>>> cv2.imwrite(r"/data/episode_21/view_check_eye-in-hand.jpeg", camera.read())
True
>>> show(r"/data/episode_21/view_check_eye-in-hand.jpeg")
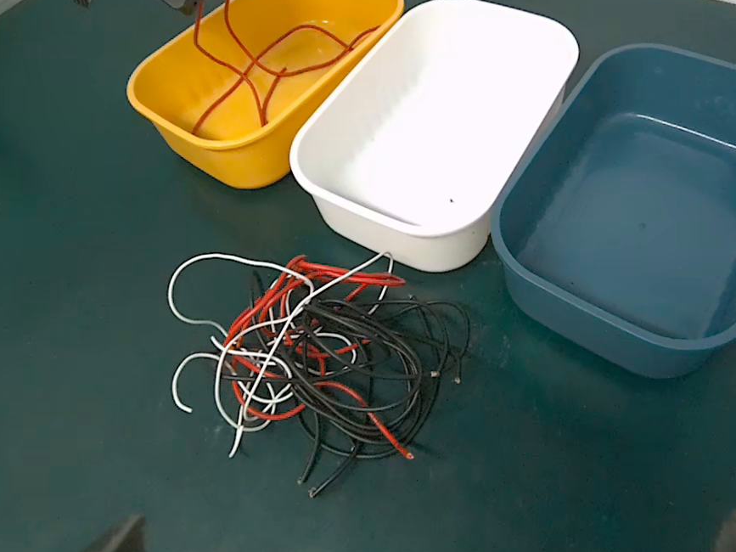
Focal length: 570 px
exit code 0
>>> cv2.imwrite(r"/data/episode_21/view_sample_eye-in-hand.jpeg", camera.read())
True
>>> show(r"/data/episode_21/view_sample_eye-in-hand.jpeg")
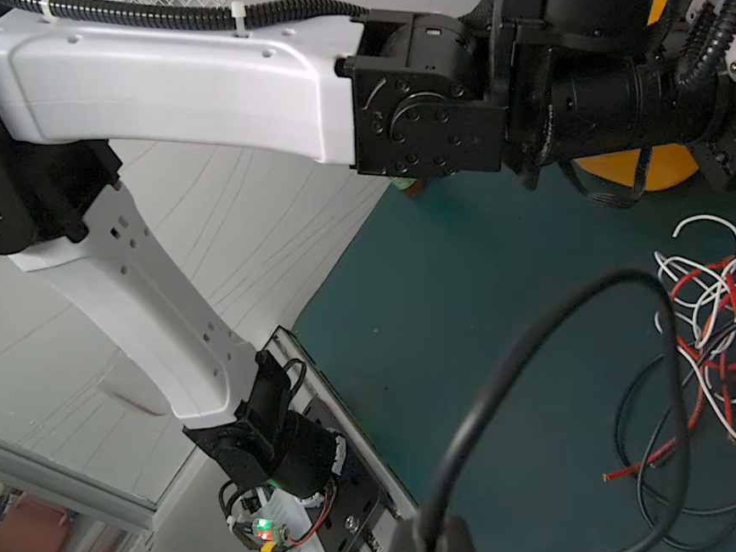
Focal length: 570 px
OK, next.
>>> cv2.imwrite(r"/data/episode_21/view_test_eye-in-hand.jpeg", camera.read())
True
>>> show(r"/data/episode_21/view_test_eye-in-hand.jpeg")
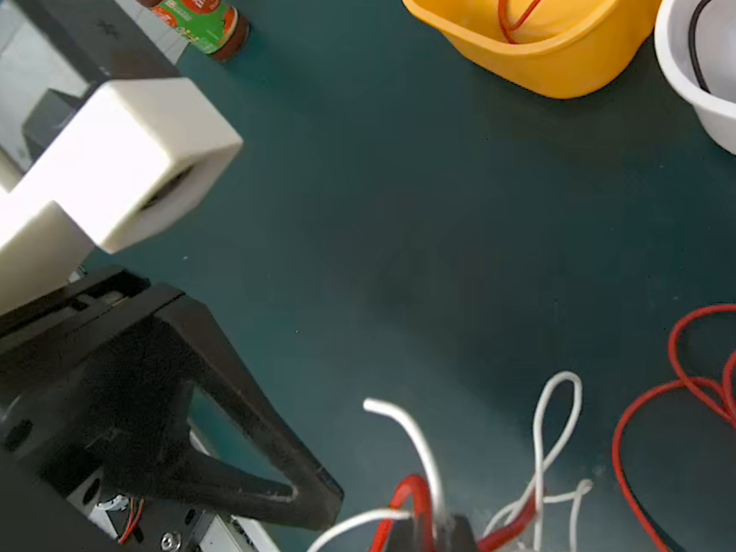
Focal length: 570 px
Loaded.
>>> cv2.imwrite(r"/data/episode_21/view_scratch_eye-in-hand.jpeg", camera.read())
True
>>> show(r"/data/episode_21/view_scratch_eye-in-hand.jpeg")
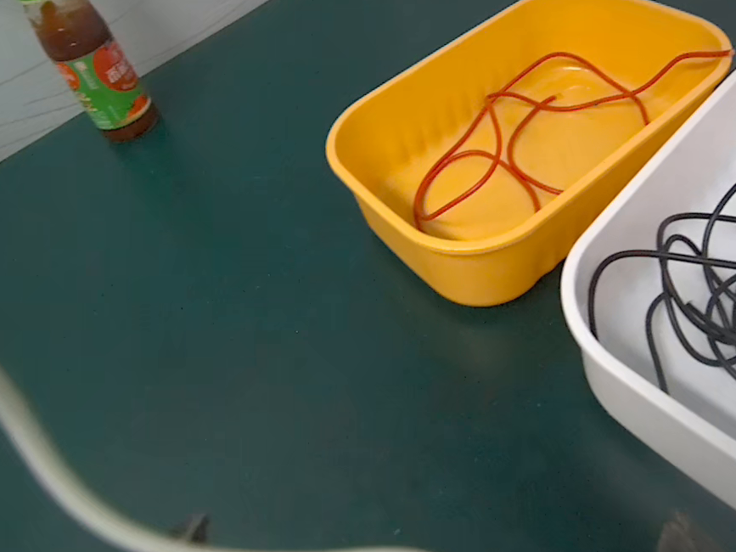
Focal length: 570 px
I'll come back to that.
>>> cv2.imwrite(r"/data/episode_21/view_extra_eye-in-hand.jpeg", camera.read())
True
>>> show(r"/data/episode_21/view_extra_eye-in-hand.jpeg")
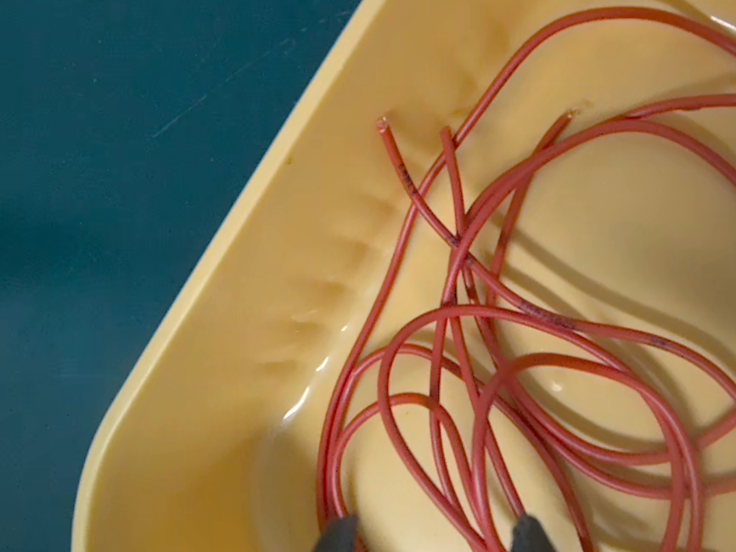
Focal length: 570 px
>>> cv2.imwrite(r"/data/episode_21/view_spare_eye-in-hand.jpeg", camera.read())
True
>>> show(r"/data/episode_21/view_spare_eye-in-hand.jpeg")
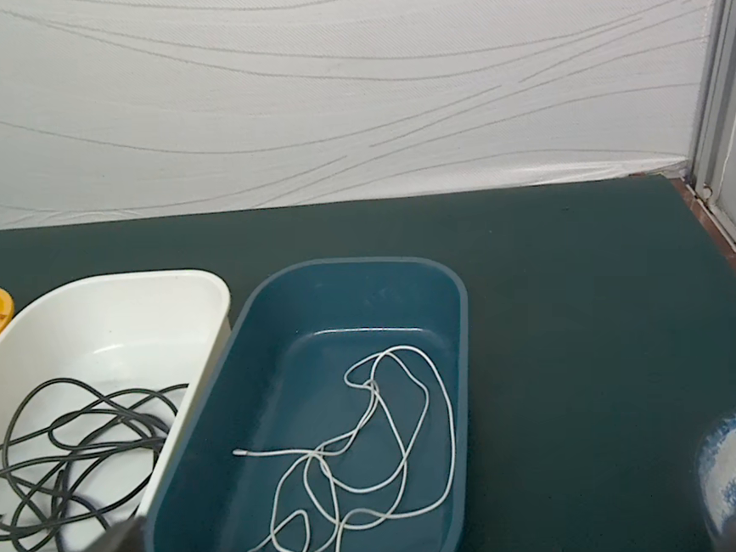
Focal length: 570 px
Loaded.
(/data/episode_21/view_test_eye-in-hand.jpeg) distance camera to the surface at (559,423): 28.0 centimetres
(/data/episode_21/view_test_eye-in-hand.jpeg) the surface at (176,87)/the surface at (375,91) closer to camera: the surface at (176,87)
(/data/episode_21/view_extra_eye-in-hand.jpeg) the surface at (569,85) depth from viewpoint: 16.7 centimetres
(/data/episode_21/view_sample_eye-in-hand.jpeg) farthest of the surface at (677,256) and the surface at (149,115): the surface at (677,256)
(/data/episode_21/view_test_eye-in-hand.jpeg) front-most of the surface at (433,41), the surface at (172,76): the surface at (172,76)
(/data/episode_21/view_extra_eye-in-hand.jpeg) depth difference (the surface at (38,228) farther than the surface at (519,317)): 13.0 centimetres
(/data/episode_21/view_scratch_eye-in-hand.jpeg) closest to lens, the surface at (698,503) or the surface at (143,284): the surface at (698,503)
